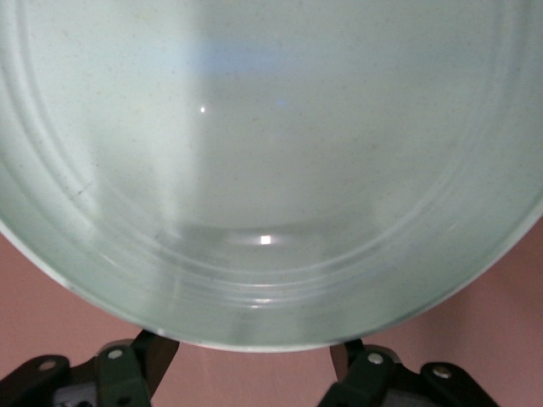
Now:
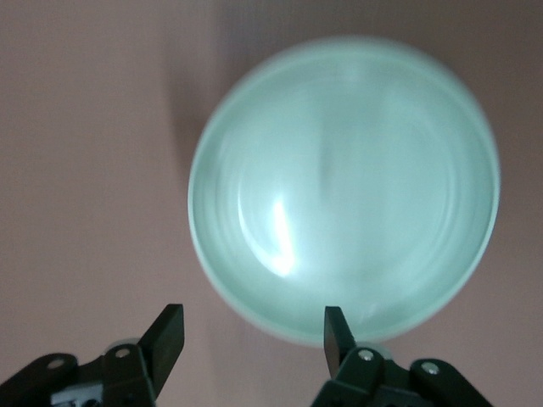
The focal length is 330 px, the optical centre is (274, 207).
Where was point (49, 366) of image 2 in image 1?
on the gripper
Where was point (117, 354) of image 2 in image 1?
on the gripper
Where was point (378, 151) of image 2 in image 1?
out of view
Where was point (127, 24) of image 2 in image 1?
out of view
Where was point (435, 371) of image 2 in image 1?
on the gripper
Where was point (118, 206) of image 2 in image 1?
out of view
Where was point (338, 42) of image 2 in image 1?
out of view
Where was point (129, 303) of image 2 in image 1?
out of view
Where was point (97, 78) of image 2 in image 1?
out of view
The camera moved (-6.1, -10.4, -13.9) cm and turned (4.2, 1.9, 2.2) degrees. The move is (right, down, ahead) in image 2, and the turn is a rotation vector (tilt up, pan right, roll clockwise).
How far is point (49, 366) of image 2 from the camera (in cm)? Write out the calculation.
Match in image 1: it moves with the camera, so can't triangulate
Depth ≈ 10.0 cm
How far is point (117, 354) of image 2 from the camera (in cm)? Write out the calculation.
Match in image 1: it moves with the camera, so can't triangulate
Depth ≈ 10.9 cm
